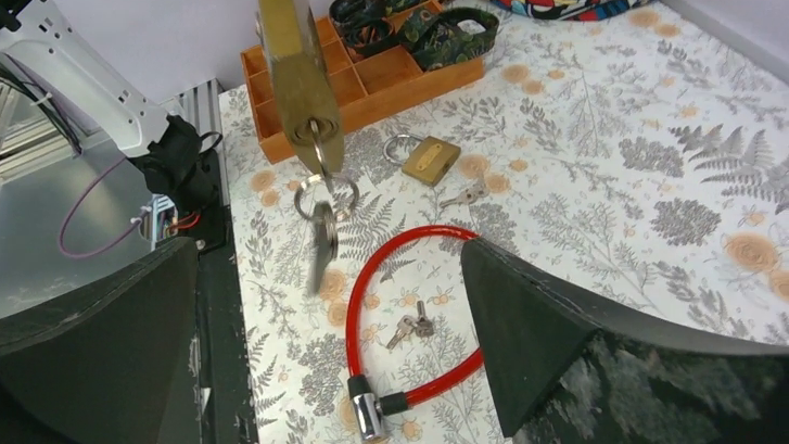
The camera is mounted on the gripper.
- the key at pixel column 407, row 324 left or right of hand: Right
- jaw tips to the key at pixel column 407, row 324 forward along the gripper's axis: 13.1 cm
